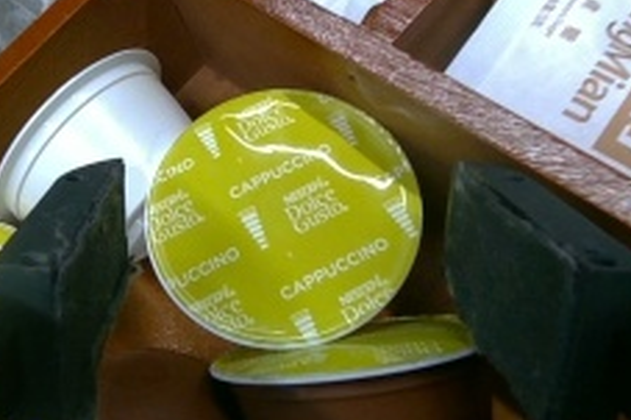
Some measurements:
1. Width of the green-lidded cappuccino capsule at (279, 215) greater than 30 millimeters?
Yes
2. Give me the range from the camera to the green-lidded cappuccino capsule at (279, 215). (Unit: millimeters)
116 millimeters
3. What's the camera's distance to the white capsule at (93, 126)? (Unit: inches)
4.9 inches
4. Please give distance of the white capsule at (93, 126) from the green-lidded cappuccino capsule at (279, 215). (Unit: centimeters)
4.2 centimeters
